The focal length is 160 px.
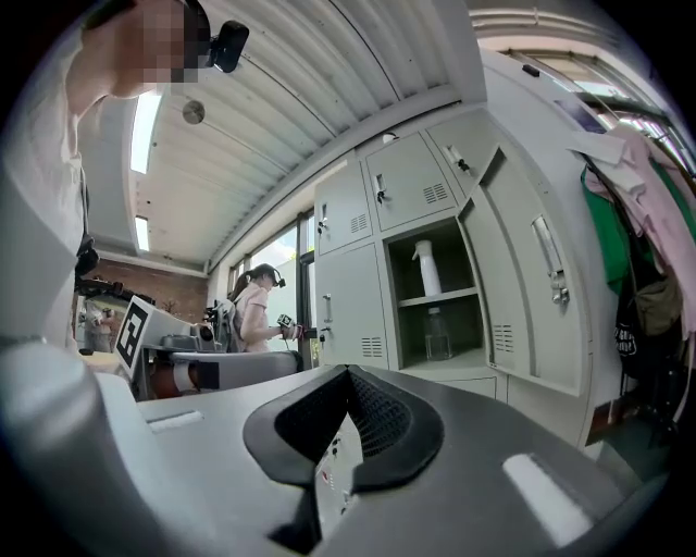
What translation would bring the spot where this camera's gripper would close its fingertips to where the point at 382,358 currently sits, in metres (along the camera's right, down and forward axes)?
(0.110, 0.185, 0.359)

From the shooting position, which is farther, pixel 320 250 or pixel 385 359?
pixel 320 250

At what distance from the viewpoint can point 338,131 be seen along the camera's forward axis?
1.335m

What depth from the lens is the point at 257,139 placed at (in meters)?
1.245

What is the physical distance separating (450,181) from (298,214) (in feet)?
6.816

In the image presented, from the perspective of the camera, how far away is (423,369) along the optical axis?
16.07 inches

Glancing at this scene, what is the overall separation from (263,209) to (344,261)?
207.5cm

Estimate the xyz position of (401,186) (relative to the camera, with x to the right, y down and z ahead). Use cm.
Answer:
(19.2, -33.5, 52.7)

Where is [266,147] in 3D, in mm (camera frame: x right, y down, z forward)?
(-866, -1417, 1365)

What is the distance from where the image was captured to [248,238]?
2.534 metres

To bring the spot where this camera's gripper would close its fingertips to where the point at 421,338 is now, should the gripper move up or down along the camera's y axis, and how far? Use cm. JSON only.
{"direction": "down", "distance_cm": 18.2}

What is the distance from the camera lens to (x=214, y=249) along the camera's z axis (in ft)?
10.130

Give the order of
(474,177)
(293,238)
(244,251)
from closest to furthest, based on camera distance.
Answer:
1. (474,177)
2. (293,238)
3. (244,251)

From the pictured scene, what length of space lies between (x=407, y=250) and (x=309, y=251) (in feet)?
4.968

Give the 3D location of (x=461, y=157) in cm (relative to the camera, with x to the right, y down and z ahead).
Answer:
(38.0, -41.2, 40.8)

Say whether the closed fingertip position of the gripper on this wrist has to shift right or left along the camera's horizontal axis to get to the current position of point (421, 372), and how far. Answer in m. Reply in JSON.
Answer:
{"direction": "right", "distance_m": 0.210}

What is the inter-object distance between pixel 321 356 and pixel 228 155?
2.177 meters

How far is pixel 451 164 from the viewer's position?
428 millimetres

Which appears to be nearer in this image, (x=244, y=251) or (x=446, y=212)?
(x=446, y=212)

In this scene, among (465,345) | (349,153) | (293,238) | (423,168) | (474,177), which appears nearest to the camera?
(474,177)

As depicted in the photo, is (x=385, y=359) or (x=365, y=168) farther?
(x=365, y=168)

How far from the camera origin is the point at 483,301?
1.112 ft

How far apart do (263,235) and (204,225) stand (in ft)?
3.865

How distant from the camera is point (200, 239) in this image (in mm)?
2620

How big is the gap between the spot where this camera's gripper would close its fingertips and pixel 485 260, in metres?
0.416

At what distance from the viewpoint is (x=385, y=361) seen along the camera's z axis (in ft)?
1.503

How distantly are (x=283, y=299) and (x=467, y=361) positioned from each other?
85.54 inches
